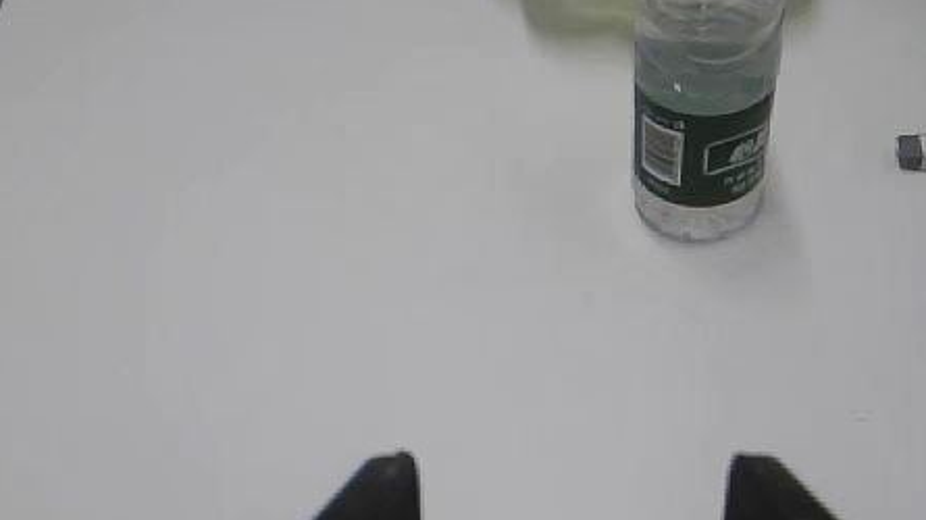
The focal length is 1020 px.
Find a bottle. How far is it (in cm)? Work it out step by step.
Pixel: (708, 5)
Edge pixels: (635, 33), (779, 35)
Span in pixels = sqrt((779 - 635)^2 + (35 - 33)^2) = 144 px
Real span: about 5.3 cm
Distance = focal length * real span / span in pixels = 1020 * 5.3 / 144 = 37.5 cm
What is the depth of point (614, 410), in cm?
40.2
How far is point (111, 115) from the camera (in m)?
0.543
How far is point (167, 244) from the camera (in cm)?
47.8
